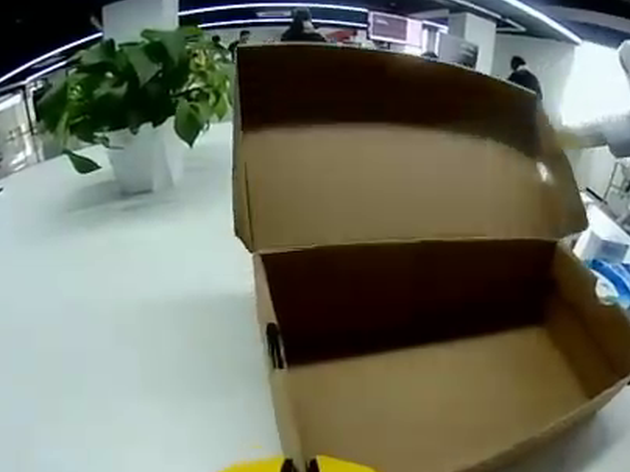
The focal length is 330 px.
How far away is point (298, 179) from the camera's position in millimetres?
243

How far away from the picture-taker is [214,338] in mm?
259

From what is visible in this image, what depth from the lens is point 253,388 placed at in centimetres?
21.8

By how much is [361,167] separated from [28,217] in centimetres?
66.1

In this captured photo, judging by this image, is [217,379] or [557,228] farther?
[557,228]

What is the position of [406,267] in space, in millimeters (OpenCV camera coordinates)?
(65, 21, 228)

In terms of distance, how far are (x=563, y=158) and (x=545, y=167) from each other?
26 millimetres

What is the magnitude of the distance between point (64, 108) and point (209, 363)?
41.8 centimetres

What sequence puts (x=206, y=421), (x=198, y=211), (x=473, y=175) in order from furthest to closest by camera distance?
(x=198, y=211) > (x=473, y=175) > (x=206, y=421)

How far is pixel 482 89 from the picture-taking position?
0.271m

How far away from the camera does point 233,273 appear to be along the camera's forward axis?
336 millimetres

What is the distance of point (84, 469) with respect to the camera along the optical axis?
0.141 metres

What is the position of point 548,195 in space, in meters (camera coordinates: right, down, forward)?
(0.246, -0.058, 0.286)

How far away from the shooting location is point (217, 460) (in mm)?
166

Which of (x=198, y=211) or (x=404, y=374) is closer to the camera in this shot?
(x=404, y=374)

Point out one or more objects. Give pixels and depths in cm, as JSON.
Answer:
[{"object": "brown shoe box", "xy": [443, 368], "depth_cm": 22.4}, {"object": "white table", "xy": [69, 352], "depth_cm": 22.9}, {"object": "potted plant", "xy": [139, 95], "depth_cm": 39.9}]

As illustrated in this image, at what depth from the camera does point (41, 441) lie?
14.9cm

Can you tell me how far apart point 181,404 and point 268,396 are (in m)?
0.066
